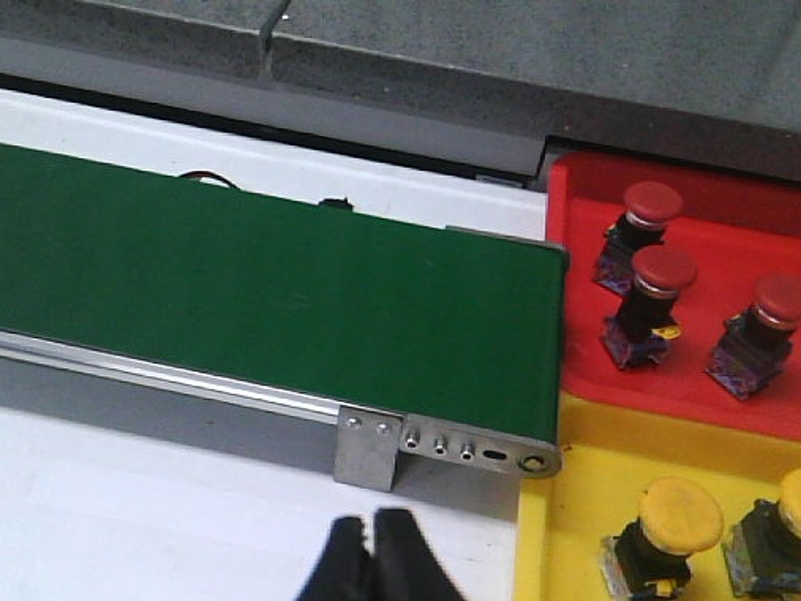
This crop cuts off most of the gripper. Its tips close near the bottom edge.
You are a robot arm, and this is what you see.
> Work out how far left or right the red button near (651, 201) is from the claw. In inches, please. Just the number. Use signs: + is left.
-7.0
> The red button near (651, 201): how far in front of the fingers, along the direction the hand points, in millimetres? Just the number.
412
